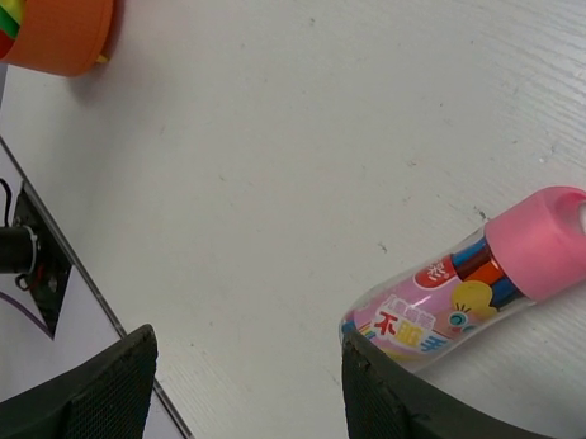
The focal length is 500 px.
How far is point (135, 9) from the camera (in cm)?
49.4
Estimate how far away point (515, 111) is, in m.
0.245
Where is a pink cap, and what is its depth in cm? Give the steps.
Pixel: (540, 245)
Opposite edges: (527, 198), (579, 281)
Size in the image = √((579 - 527)² + (281 - 198)²) = 98 px
True size ≈ 4.1 cm
Depth = focal length × true size / size in the image = 500 × 4.1 / 98 = 20.9 cm
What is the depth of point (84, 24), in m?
0.487
